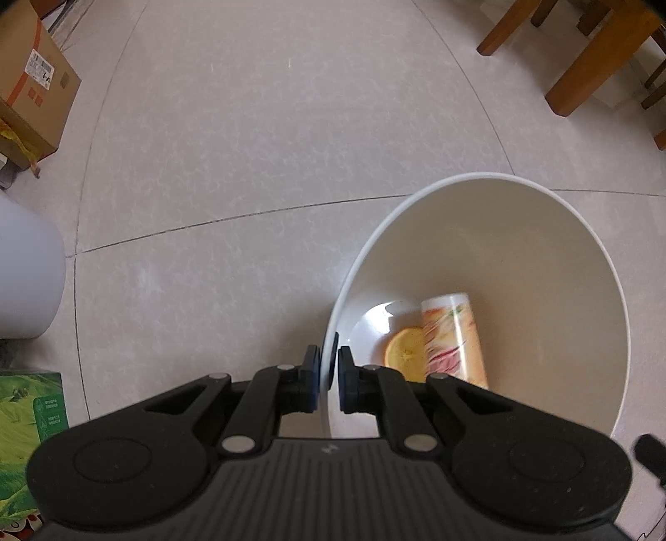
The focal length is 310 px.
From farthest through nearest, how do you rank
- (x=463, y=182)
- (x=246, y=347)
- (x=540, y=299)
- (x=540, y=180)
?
(x=540, y=180)
(x=246, y=347)
(x=540, y=299)
(x=463, y=182)

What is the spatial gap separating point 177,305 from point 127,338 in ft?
0.33

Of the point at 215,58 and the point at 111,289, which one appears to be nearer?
the point at 111,289

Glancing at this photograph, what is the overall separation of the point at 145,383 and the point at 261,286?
8.65 inches

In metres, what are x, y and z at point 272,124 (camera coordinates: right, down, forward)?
(-0.096, -0.243, 0.440)

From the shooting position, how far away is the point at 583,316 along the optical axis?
0.17 meters

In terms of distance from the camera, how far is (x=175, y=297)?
1.254 feet

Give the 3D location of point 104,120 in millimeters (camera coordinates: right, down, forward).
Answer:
(-458, -317, 435)

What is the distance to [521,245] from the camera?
19.5 cm

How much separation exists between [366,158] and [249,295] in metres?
0.26

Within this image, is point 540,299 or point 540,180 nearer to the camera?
point 540,299

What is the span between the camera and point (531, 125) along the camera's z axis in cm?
48.5

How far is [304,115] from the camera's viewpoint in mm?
446

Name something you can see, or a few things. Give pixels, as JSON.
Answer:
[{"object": "white round container", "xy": [25, 275]}, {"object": "green carton", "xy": [29, 437]}]

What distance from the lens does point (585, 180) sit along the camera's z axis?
478mm

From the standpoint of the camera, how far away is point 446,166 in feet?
1.46

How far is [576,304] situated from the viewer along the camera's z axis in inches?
7.05

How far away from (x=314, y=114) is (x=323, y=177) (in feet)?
0.40
